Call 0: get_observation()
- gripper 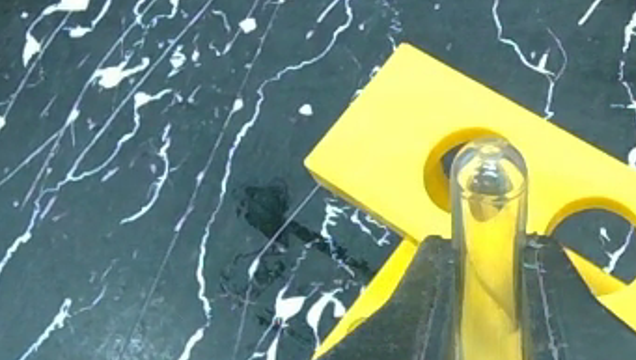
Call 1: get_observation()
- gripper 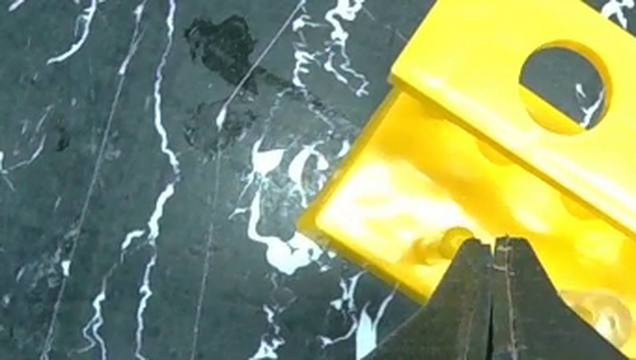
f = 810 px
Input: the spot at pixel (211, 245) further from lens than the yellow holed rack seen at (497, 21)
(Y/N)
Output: Y.
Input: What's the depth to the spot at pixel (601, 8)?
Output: Approximately 267 millimeters.
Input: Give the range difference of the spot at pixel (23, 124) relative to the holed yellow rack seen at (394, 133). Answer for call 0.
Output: Approximately 158 millimeters.
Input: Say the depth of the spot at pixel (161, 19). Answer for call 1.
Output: Approximately 272 millimeters.
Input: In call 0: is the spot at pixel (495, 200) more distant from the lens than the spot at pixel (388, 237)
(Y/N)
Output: N.
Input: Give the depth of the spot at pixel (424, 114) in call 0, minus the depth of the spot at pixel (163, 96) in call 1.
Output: -85 millimeters.
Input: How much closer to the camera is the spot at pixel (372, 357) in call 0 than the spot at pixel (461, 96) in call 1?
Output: 82 millimeters.
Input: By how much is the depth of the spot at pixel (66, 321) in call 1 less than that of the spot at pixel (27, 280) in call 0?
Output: 47 millimeters.
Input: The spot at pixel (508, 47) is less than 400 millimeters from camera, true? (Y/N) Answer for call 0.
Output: Y.
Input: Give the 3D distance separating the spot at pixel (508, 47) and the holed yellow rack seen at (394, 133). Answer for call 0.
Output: Approximately 125 millimeters.
